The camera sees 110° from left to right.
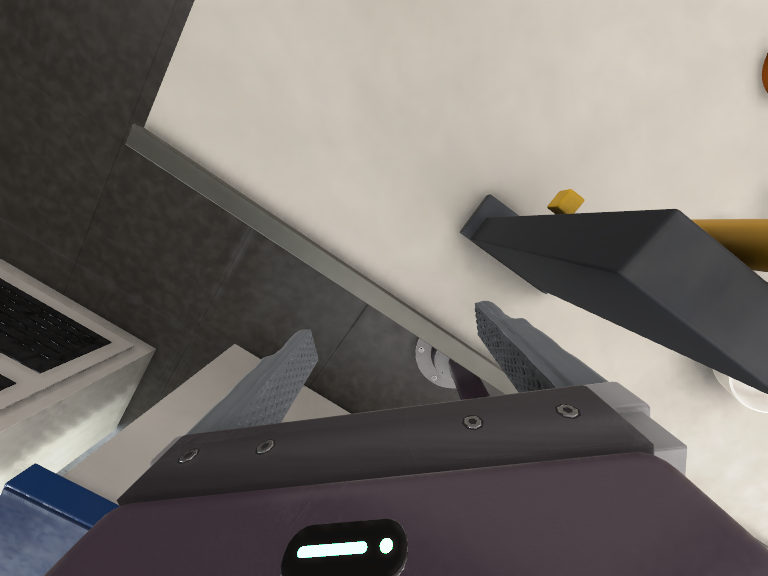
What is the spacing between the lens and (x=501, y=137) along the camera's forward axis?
0.344 meters

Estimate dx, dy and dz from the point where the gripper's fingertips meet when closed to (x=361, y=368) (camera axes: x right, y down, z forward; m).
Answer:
(-0.115, 0.358, 1.116)

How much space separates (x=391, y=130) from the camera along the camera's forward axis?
0.346 m

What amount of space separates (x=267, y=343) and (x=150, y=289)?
582mm

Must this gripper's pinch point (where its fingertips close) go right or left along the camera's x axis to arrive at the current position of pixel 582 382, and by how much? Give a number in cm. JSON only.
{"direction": "right", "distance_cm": 5.4}

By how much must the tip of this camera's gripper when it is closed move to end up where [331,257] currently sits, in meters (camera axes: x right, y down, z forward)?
(-0.079, -0.072, 0.190)

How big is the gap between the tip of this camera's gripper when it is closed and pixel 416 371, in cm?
117.9

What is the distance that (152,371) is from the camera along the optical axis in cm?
134.6

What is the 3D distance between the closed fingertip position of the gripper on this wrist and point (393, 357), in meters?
1.137

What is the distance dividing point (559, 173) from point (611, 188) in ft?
0.236

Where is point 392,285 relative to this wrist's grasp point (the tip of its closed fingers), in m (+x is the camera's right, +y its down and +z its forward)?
(0.006, -0.034, 0.212)

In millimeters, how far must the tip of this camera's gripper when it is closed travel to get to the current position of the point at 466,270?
238

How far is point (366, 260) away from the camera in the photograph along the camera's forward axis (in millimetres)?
387

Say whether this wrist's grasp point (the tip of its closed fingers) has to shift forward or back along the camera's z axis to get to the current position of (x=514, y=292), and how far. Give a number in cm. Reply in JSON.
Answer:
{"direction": "forward", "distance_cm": 20.8}

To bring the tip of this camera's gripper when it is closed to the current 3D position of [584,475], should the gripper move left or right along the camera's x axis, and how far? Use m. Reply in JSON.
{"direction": "right", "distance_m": 0.027}

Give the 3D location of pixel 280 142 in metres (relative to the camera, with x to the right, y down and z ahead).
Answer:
(-0.136, -0.191, 0.354)

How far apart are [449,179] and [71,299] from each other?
1.815 m

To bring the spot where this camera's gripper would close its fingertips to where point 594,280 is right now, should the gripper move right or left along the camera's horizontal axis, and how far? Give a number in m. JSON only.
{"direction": "right", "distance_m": 0.117}

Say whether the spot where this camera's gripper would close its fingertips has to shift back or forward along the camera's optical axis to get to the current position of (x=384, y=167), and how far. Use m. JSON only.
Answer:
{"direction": "forward", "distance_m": 0.174}

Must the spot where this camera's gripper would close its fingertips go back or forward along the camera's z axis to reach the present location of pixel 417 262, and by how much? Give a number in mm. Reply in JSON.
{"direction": "forward", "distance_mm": 202}
